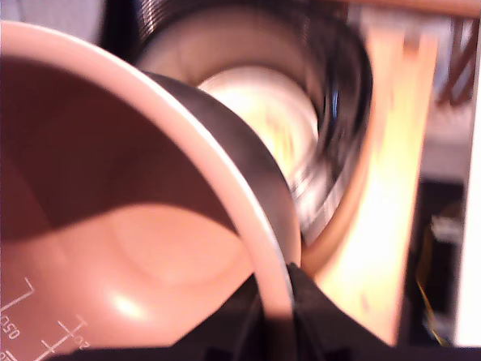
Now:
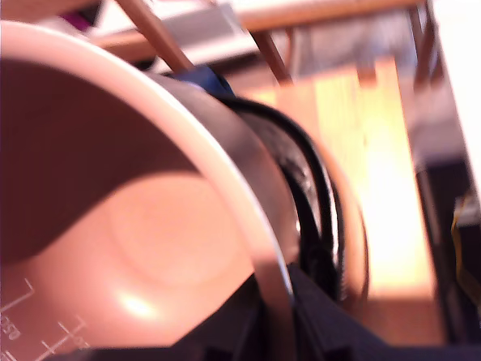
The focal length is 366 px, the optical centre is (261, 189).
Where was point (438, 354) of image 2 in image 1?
on the gripper
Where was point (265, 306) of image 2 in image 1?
on the gripper
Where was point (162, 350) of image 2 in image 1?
on the gripper
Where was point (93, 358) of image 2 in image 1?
on the gripper
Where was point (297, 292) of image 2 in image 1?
on the gripper
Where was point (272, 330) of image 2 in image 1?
on the gripper
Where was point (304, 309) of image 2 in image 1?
on the gripper
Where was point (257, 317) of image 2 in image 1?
on the gripper
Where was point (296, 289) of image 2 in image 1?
on the gripper
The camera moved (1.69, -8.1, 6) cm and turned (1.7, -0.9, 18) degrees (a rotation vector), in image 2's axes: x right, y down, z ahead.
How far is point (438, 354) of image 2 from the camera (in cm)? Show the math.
Match in image 1: it moves with the camera, so can't triangulate
Depth ≈ 5.5 cm
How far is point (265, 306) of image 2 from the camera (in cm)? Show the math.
Match in image 1: it moves with the camera, so can't triangulate
Depth ≈ 10.3 cm
